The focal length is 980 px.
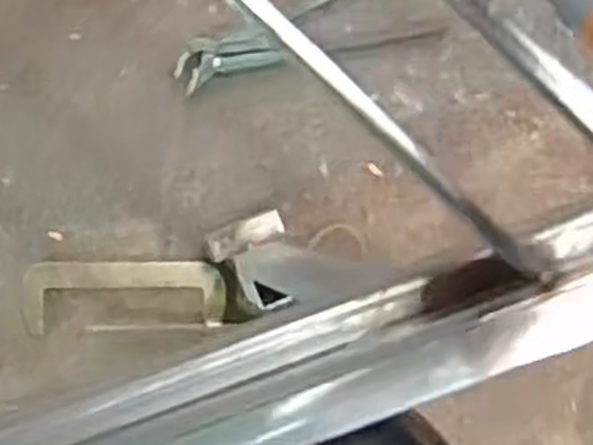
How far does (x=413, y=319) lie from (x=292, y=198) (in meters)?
0.773

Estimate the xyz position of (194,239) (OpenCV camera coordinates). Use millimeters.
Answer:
(-151, 24, 1451)

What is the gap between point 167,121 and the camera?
143.2 centimetres

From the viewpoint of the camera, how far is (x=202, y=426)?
0.675 metres

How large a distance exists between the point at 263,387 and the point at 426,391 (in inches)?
4.65

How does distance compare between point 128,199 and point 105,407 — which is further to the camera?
point 128,199

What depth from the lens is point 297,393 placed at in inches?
27.55

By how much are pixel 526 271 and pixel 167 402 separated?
259 millimetres

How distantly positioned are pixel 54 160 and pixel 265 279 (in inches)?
13.83

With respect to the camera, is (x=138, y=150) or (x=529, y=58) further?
(x=138, y=150)

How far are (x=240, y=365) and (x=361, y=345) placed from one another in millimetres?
89

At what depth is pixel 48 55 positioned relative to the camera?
4.558ft

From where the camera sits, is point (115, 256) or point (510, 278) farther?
point (115, 256)

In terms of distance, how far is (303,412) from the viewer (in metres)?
0.699

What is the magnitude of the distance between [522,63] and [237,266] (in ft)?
2.444

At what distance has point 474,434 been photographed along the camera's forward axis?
1563 millimetres

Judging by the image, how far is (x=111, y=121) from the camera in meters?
1.411

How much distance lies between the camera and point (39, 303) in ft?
4.594

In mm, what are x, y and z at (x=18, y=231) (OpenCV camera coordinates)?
(-402, 12, 1388)

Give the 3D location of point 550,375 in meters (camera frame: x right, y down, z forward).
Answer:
(0.383, 0.238, 1.590)

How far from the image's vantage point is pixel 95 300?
4.669 feet
